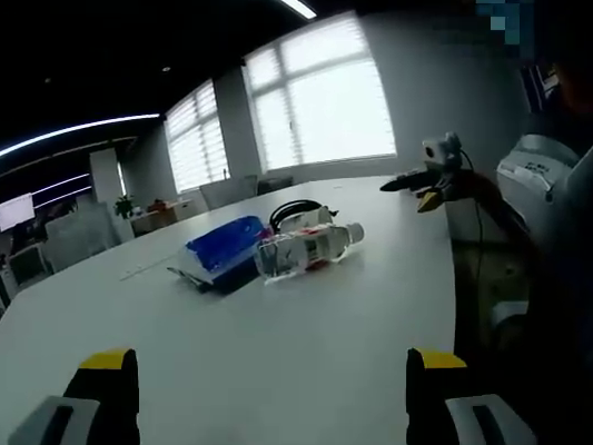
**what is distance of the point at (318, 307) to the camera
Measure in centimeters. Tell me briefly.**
The camera sees the point at (318, 307) at a depth of 24.6 cm.

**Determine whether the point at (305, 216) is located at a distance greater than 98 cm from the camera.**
nope

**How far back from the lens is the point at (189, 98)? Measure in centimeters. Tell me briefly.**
The point at (189, 98) appears at a camera distance of 364.1 cm.

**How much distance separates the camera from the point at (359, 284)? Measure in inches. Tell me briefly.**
The point at (359, 284) sits 11.0 in from the camera.

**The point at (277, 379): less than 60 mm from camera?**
nope

